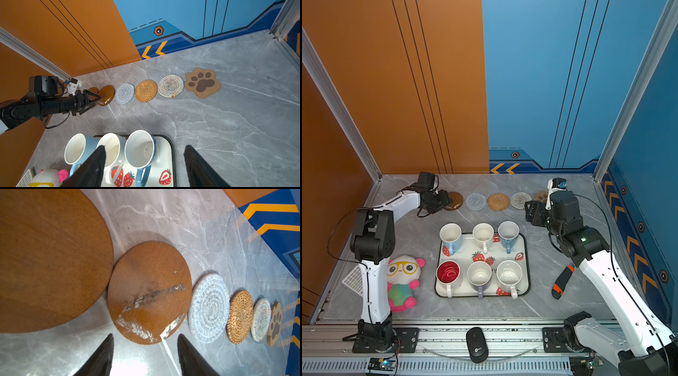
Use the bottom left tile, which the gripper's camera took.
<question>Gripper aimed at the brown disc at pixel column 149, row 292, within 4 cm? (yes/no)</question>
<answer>Yes.</answer>
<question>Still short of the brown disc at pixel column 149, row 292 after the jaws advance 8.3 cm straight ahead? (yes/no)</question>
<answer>No.</answer>
